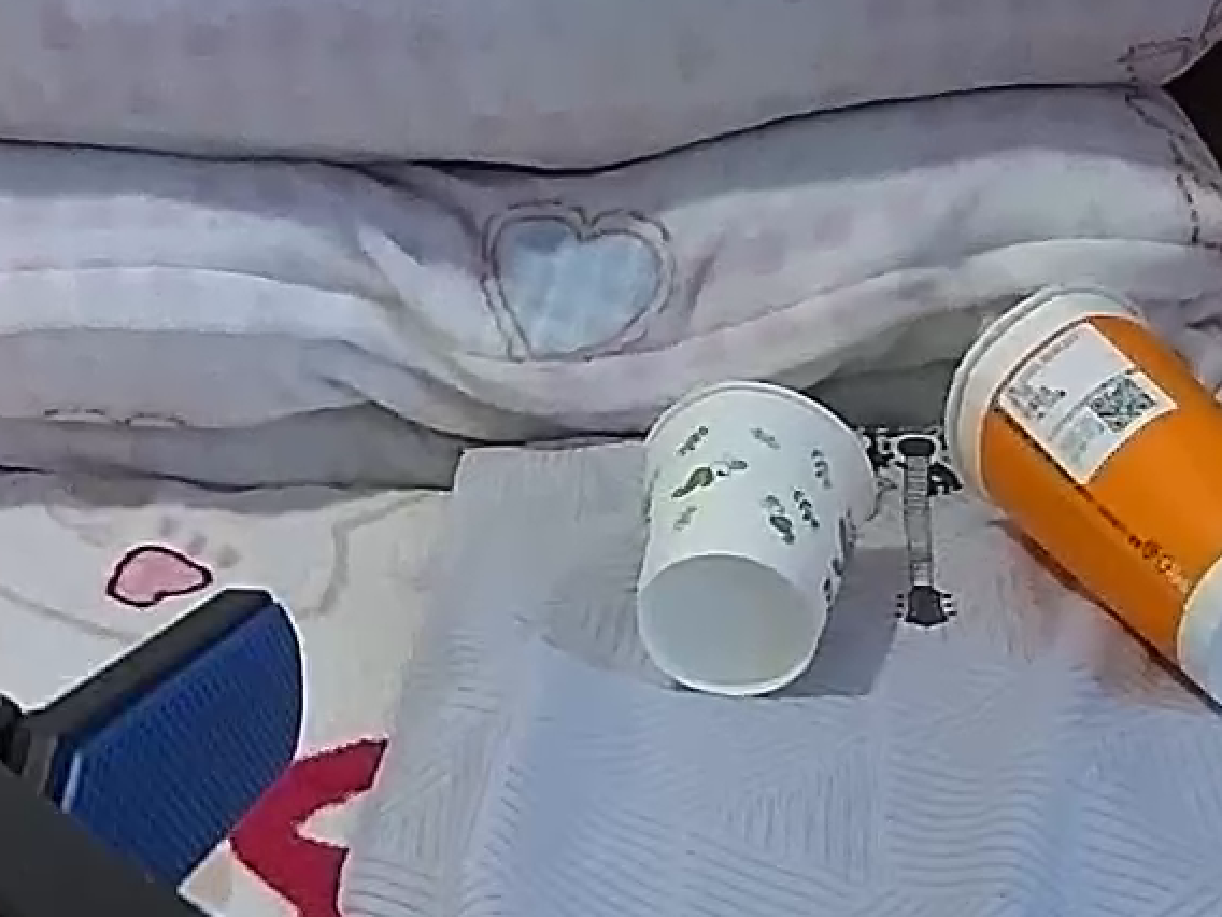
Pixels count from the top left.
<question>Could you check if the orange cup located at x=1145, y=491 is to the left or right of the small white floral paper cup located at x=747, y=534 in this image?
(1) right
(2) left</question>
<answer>1</answer>
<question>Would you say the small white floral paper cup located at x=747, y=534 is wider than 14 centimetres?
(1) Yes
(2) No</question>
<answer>2</answer>
